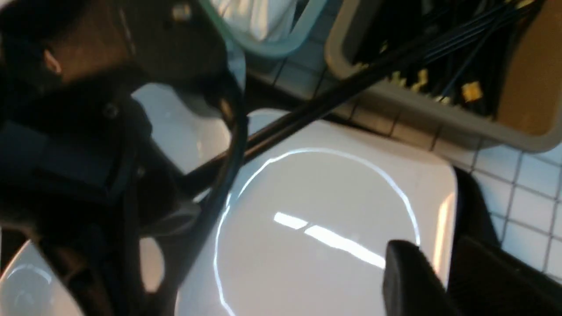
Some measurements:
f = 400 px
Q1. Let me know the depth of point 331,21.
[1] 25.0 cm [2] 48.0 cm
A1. 2

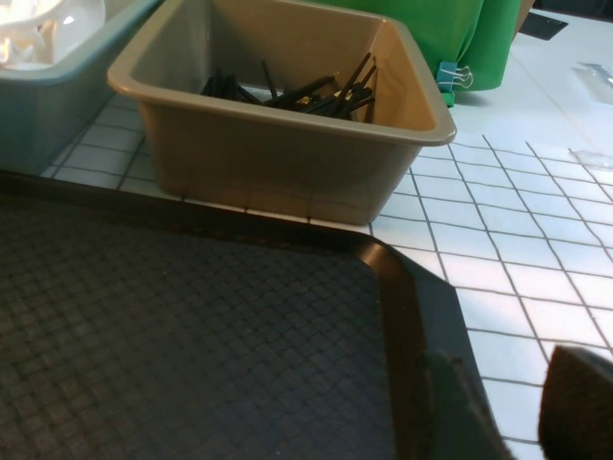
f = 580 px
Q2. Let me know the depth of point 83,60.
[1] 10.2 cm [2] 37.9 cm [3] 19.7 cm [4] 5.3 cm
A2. 2

